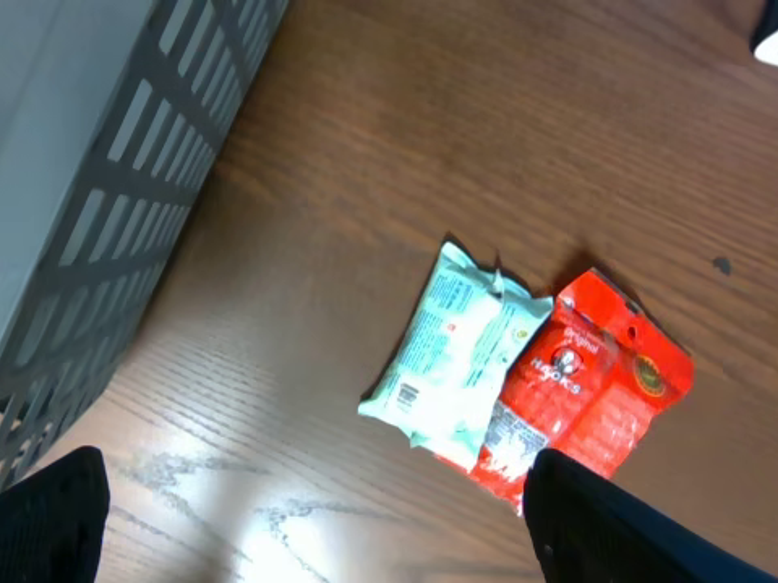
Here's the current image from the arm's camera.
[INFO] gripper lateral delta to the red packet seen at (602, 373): Right by 186 millimeters
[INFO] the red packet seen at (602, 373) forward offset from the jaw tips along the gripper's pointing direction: 207 millimeters
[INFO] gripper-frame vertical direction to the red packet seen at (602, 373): Down
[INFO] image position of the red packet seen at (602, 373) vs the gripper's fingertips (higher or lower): Higher
